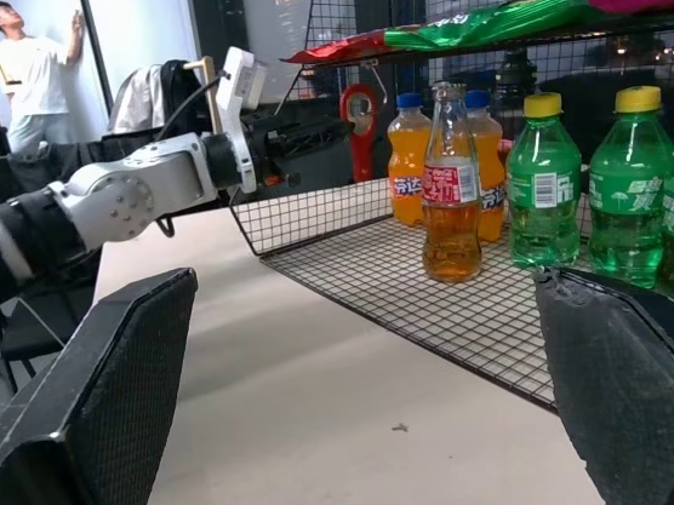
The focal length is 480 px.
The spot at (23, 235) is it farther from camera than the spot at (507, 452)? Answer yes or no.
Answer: yes
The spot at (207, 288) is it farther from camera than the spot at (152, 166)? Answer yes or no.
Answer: yes
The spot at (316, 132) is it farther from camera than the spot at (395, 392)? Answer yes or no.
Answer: yes
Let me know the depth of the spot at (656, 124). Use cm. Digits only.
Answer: 36.1
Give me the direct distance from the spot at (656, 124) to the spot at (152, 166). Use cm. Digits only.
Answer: 38.4
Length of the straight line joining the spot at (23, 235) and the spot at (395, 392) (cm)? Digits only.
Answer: 27.5
